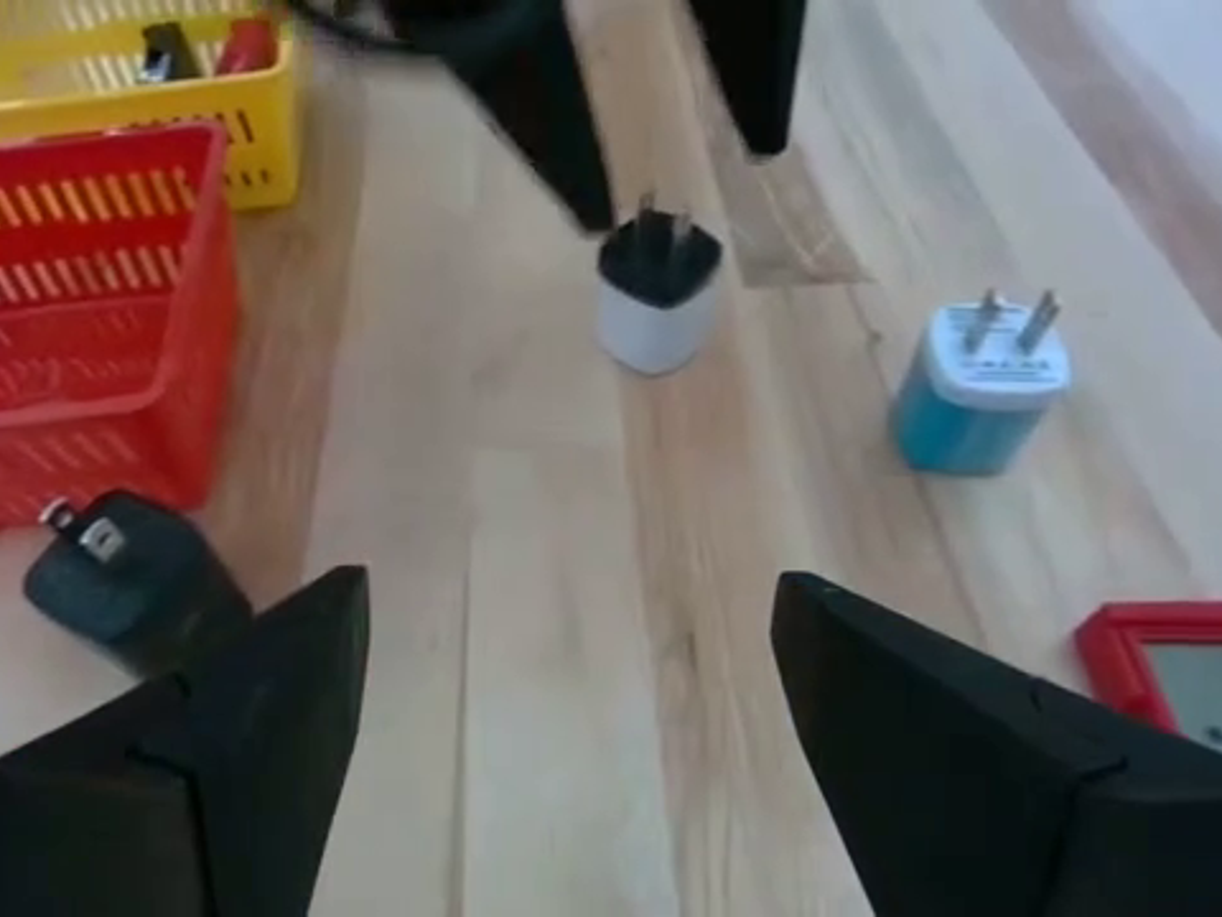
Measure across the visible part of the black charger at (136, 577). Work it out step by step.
Actual span ≈ 3.1 cm
Edge pixels: (94, 642), (178, 515)
Apparent span = sqrt((178 - 94)^2 + (642 - 515)^2) = 152 px
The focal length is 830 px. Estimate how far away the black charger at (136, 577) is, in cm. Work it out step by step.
Depth = focal length * actual span / apparent span = 830 * 3.1 / 152 = 16.9 cm
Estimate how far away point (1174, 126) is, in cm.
29.8
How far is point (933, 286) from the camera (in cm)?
26.0
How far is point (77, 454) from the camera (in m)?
0.204
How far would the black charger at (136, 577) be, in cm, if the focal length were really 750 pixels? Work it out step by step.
Depth = focal length * actual span / apparent span = 750 * 3.1 / 152 = 15.3 cm
